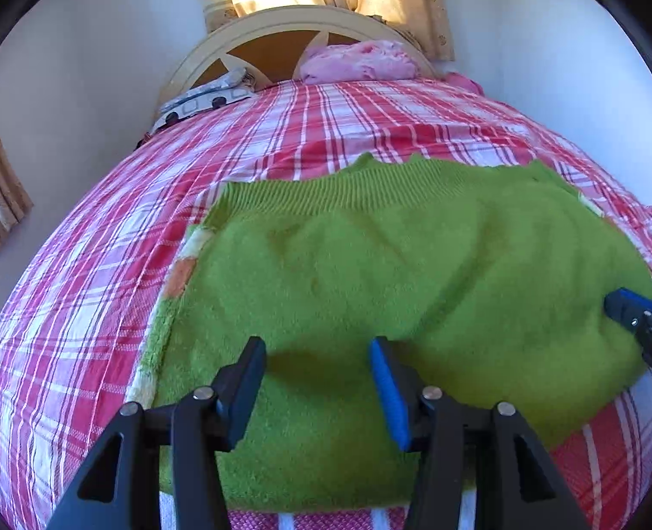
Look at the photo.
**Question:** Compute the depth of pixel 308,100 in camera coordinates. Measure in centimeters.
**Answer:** 66.1 cm

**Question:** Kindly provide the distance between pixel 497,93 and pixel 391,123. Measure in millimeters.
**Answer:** 1817 mm

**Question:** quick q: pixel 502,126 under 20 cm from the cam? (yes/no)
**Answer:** No

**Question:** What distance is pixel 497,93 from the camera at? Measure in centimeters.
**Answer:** 132.9 cm

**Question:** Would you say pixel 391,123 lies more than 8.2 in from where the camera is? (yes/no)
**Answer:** Yes

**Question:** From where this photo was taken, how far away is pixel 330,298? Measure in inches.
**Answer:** 5.5 in

